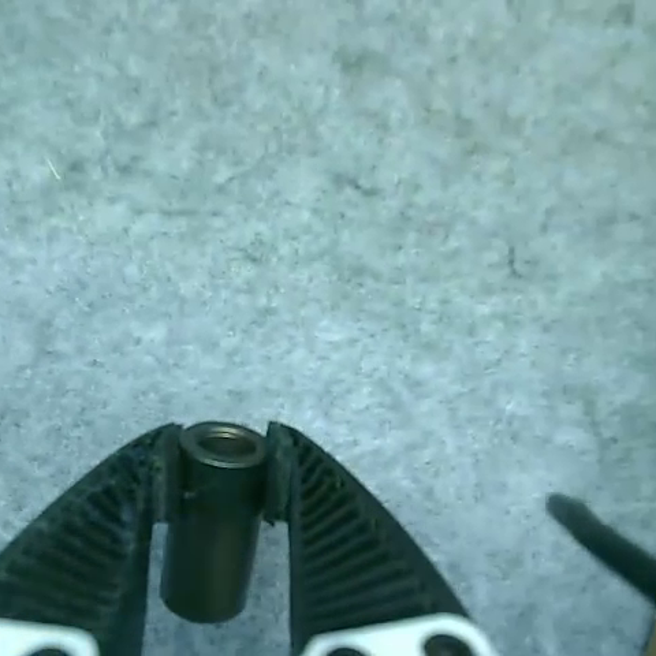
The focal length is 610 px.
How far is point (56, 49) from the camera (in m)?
0.152
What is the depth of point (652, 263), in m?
0.149
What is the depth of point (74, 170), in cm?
15.6
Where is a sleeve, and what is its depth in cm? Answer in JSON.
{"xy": [216, 533], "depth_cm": 10.9}
